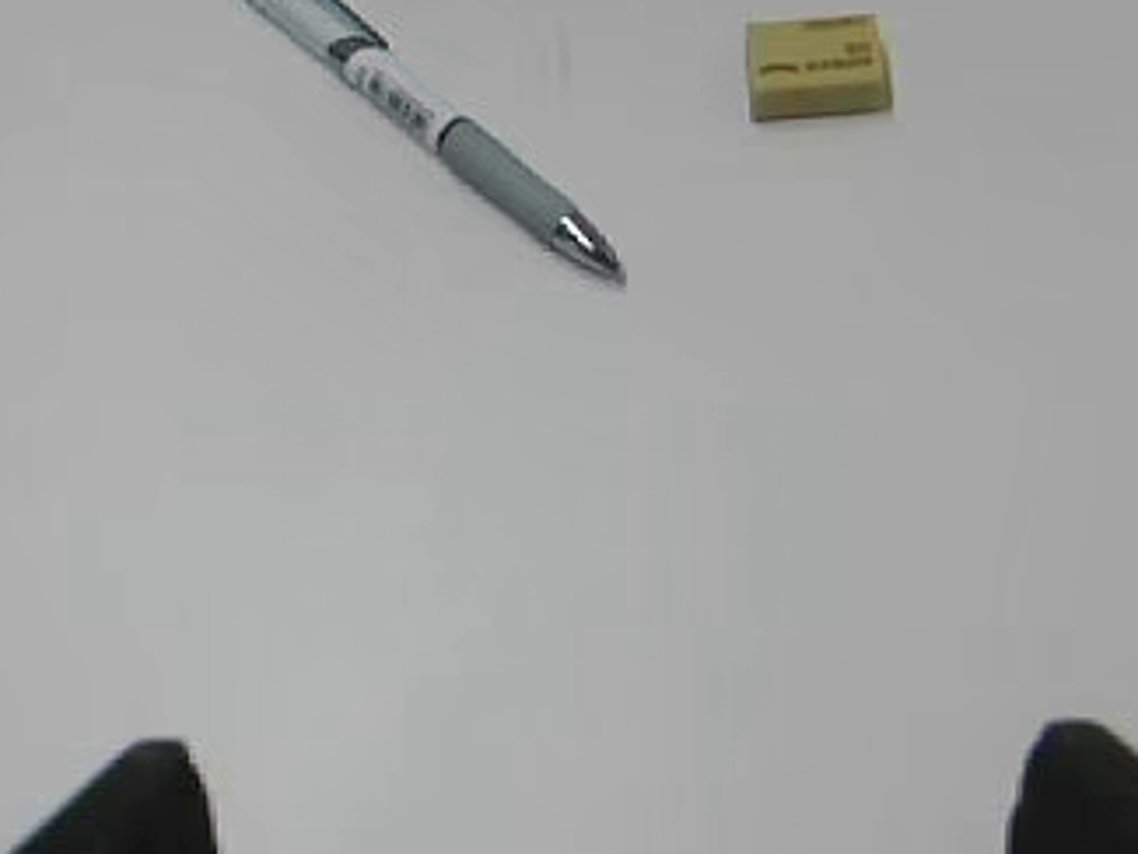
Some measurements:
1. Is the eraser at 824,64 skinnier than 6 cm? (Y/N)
Y.
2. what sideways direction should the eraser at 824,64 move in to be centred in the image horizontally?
Left.
